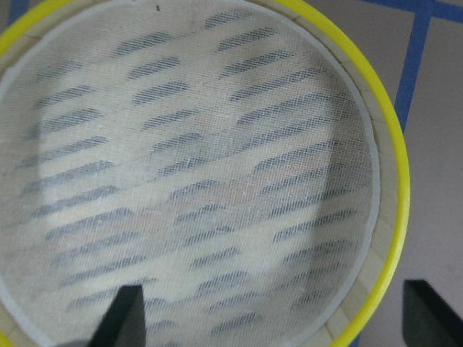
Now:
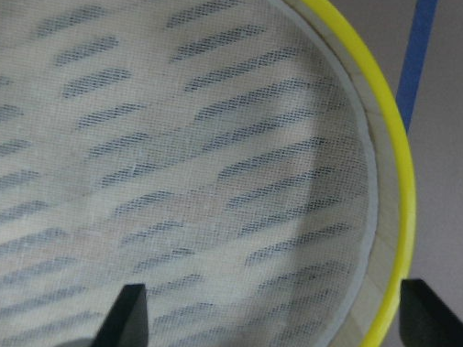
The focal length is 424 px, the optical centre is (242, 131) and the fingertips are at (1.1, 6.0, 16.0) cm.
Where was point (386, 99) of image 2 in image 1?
[388, 110]
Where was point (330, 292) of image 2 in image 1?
[341, 263]
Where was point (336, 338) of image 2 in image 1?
[346, 298]
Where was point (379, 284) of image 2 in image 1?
[380, 253]
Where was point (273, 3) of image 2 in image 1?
[302, 34]
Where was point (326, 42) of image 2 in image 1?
[343, 66]
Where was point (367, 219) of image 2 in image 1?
[371, 204]
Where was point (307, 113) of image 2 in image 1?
[325, 120]
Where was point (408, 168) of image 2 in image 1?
[406, 163]
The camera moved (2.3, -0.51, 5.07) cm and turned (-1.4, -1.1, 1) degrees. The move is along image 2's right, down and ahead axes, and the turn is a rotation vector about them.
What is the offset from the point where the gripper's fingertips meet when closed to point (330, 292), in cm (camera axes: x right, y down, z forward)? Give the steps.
Match in image 1: (341, 263)
Lens distortion: small
Without the rotation = (341, 263) rotated by (1.4, 1.1, -1) degrees = (351, 251)
Disparity in y = 251 - 292 = -41 px
Pixels from centre = 251 - 131 = 120 px
Depth = (focal length * move down - pixels from centre * move ahead) / disparity = (424 * (-0.51) - 120 * 5.07) / (-41) = (-216.24 - 608.4) / (-41) = -824.64 / (-41) = 20.1 cm
Right of the camera = (x - centre x) * depth / focal length = (330 - 242) * 20.1 / 424 = 4.2 cm
Down from the camera = (y - centre y) * depth / focal length = (292 - 131) * 20.1 / 424 = 7.6 cm
From the fingertips = (right, down, depth) - fingertips = (4.2, 7.6, 20.1) - (1.1, 6.0, 16.0) = (3.1, 1.6, 4.1) cm
Is that point where the fingertips would close? no
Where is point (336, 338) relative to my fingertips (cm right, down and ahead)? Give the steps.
Match in image 1: (346, 298)
Lens distortion: small
Without the rotation = (346, 298) rotated by (1.4, 1.1, -1) degrees = (356, 285)
Disparity in y = 285 - 338 = -53 px
Pixels from centre = 285 - 131 = 154 px
Depth = (focal length * move down - pixels from centre * move ahead) / disparity = (424 * (-0.51) - 154 * 5.07) / (-53) = (-216.24 - 780.78) / (-53) = -997.02 / (-53) = 18.8 cm
Right of the camera = (x - centre x) * depth / focal length = (336 - 242) * 18.8 / 424 = 4.2 cm
Down from the camera = (y - centre y) * depth / focal length = (338 - 131) * 18.8 / 424 = 9.2 cm
From the fingertips = (right, down, depth) - fingertips = (4.2, 9.2, 18.8) - (1.1, 6.0, 16.0) = (3.1, 3.2, 2.8) cm
Is that point where the fingertips would close? no
